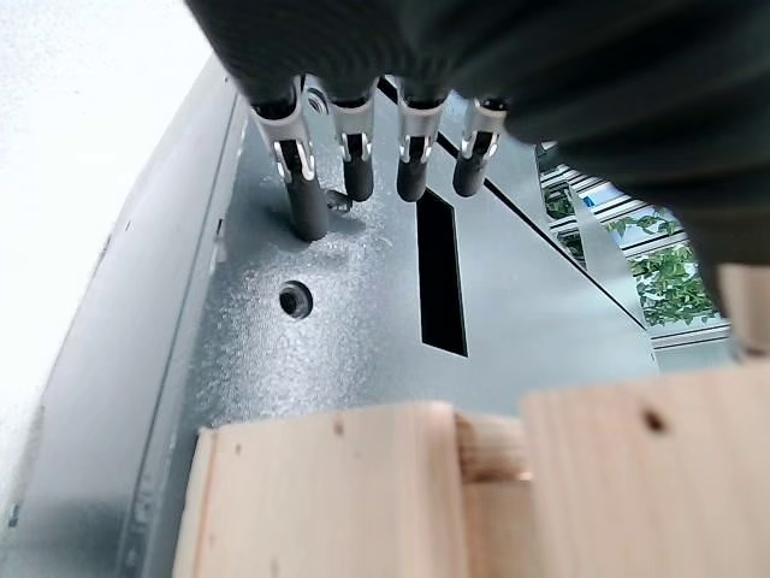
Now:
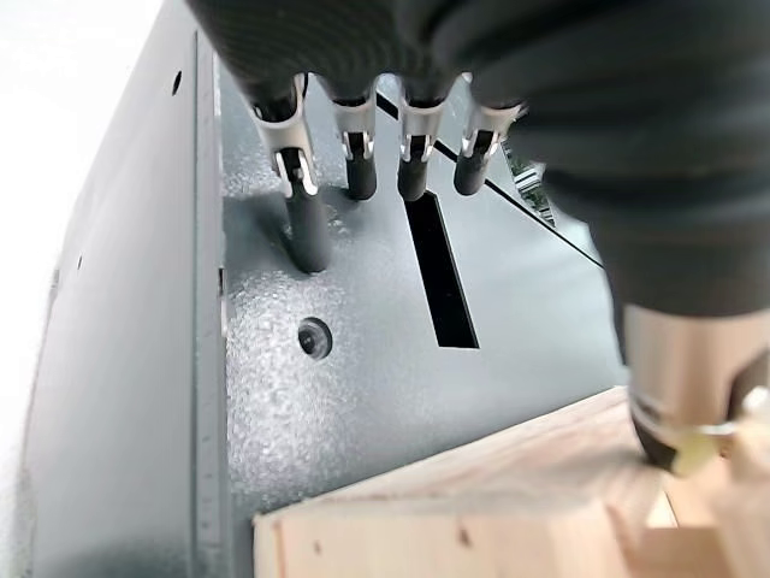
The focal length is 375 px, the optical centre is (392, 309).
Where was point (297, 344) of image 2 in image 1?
[277, 302]
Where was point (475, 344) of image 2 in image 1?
[464, 350]
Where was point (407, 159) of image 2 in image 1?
on the gripper
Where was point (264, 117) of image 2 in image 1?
on the gripper
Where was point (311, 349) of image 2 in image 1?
[291, 311]
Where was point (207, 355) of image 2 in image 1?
[195, 292]
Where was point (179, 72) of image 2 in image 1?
hidden
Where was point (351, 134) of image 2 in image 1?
on the gripper
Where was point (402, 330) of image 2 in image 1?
[387, 316]
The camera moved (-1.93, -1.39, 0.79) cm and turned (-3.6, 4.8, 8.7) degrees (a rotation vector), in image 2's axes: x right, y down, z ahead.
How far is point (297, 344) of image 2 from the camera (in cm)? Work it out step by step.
Same point in image 1: (277, 302)
Lens distortion: small
Corrected for the turn = (277, 302) rotated by (3.6, -4.8, -8.7) degrees = (240, 298)
Parallax in x = 240 - 297 = -57 px
Pixels from centre = 240 - 392 = -152 px
Depth = (focal length * move right - pixels from centre * move ahead) / parallax = (375 * (-1.93) - (-152) * 0.79) / (-57) = (-723.75 - (-120.08)) / (-57) = -603.67 / (-57) = 10.6 cm
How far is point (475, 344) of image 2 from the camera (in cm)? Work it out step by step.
Same point in image 1: (464, 350)
Lens distortion: small
Corrected for the turn = (464, 350) rotated by (3.6, -4.8, -8.7) degrees = (435, 317)
Parallax in x = 435 - 475 = -40 px
Pixels from centre = 435 - 392 = 43 px
Depth = (focal length * move right - pixels from centre * move ahead) / parallax = (375 * (-1.93) - 43 * 0.79) / (-40) = (-723.75 - 33.97) / (-40) = -757.72 / (-40) = 18.9 cm
